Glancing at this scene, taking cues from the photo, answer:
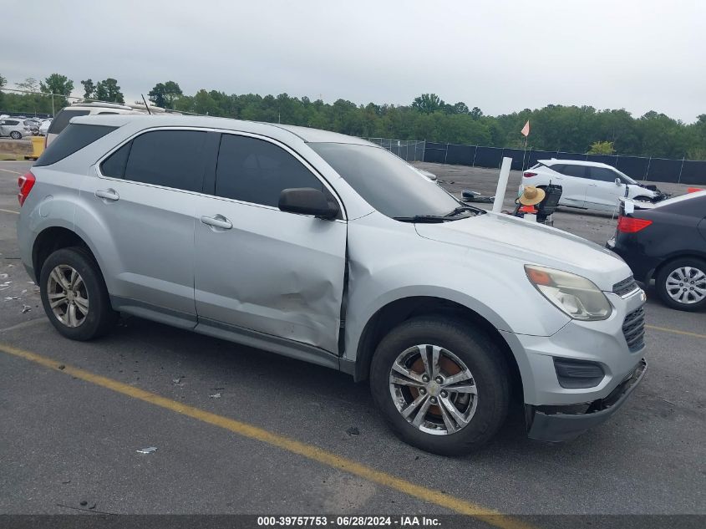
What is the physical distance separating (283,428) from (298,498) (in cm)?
75

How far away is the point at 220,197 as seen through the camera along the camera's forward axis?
4.10 meters

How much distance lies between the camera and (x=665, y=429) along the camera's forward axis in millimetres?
3943

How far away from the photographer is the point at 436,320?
339cm

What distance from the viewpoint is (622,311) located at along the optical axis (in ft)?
11.0

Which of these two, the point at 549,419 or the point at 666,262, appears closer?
the point at 549,419

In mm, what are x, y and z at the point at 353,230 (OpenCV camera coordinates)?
(0, -212, 3629)

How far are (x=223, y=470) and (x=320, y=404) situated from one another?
1015 millimetres

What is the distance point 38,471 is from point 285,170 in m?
2.28

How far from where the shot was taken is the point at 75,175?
4727 millimetres

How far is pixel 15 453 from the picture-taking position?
3.24 meters

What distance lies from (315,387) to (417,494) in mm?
1442

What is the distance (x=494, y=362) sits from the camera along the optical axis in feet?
10.6

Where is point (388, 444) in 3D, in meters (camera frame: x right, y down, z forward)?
(0.21, 1.09, 3.57)

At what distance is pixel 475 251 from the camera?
337 centimetres

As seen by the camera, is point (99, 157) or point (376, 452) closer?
point (376, 452)

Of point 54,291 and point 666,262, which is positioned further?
point 666,262

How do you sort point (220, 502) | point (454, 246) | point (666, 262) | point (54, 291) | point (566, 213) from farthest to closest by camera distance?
point (566, 213)
point (666, 262)
point (54, 291)
point (454, 246)
point (220, 502)

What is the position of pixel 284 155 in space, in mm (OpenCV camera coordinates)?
(-469, -744, 4023)

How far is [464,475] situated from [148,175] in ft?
10.1

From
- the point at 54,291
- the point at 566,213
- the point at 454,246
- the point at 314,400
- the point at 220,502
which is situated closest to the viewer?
the point at 220,502

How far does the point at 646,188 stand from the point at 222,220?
18.9m

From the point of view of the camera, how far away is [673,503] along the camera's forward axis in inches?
122
